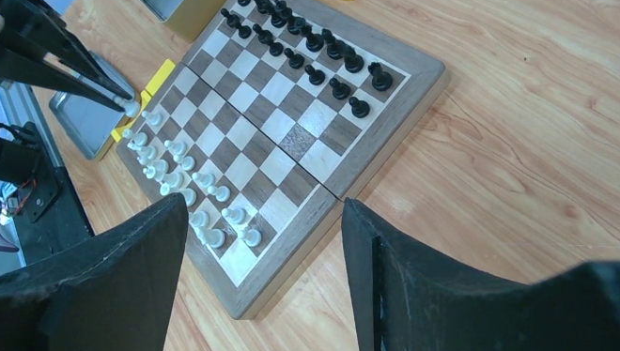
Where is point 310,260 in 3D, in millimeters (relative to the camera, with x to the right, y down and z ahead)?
(0, 77, 370)

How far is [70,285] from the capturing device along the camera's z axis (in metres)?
0.066

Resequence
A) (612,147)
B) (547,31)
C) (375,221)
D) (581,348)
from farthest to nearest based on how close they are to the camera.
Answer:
(547,31) → (612,147) → (375,221) → (581,348)

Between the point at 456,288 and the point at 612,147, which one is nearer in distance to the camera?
the point at 456,288

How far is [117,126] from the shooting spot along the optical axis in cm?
53.5

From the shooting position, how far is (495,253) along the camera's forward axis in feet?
1.013

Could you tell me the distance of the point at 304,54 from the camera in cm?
40.6

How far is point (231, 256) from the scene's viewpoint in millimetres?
377

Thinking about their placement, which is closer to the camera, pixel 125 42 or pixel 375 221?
pixel 375 221

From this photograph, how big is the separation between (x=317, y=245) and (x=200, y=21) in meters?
0.342

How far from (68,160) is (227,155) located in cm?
33.1

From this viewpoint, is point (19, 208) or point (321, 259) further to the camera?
point (19, 208)

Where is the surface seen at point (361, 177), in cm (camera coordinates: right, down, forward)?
(4.3, 0.2, 35.0)

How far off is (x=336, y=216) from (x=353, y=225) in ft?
0.775

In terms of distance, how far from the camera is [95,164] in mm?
553

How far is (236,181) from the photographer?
1.311 ft

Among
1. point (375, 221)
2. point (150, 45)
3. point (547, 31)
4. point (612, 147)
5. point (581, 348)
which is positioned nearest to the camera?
point (581, 348)

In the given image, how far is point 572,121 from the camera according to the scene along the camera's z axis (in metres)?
0.311

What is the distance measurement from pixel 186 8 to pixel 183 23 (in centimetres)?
2.0

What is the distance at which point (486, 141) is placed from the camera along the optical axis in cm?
33.3

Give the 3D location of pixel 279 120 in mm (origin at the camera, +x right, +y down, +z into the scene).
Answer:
(-31, -54, 396)

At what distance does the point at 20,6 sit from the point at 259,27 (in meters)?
0.232

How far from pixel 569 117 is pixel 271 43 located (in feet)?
0.907
